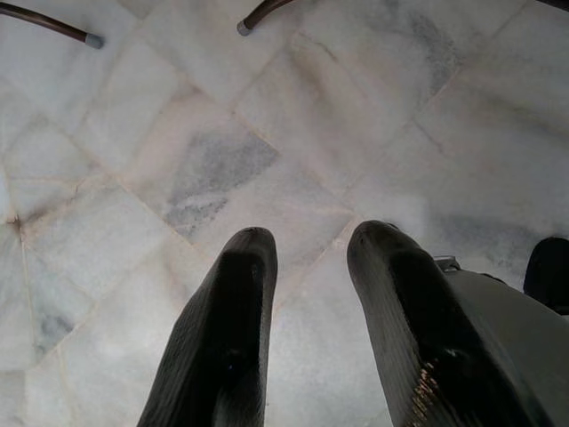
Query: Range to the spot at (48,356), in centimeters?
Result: 74 centimeters.
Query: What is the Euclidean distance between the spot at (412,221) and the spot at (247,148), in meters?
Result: 0.32 meters.
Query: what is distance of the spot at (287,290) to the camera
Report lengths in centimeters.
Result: 65 centimeters.
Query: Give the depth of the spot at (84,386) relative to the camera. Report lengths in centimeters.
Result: 72 centimeters.
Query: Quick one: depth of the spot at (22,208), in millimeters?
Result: 762 millimeters.
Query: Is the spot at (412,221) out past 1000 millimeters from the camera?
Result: No.
